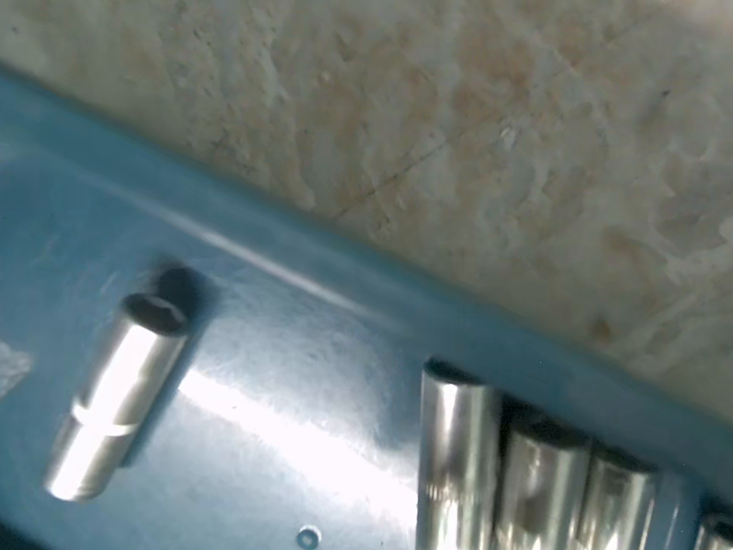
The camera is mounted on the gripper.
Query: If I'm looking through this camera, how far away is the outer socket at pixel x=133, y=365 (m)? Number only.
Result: 0.11
